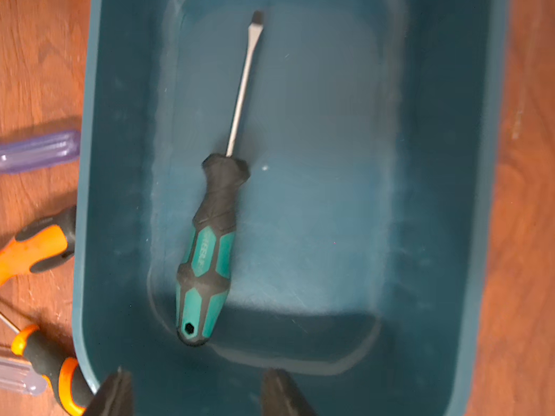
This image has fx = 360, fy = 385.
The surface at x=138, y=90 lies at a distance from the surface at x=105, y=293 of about 103mm.
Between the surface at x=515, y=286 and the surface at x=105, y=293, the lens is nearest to the surface at x=105, y=293.
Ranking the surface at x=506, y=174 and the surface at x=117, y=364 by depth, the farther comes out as the surface at x=506, y=174.
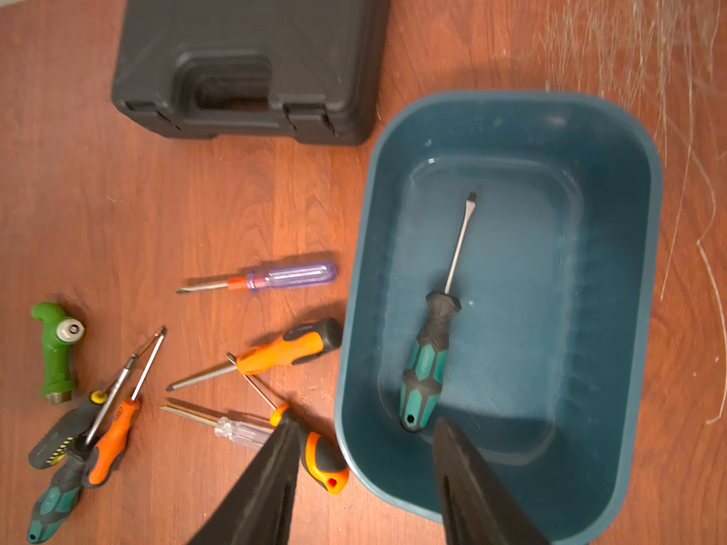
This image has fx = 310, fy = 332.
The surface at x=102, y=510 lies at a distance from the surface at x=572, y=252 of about 501mm.
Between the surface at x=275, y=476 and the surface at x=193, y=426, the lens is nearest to the surface at x=275, y=476.
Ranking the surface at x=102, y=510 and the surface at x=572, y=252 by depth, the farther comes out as the surface at x=102, y=510.
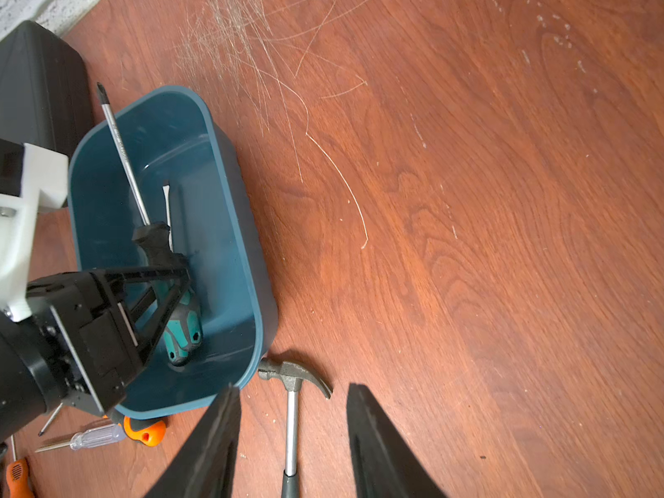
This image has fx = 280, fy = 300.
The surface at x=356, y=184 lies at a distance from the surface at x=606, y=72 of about 185mm.
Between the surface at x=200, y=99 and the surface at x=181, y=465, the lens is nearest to the surface at x=181, y=465.
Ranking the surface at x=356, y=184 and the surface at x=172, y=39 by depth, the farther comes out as the surface at x=172, y=39.
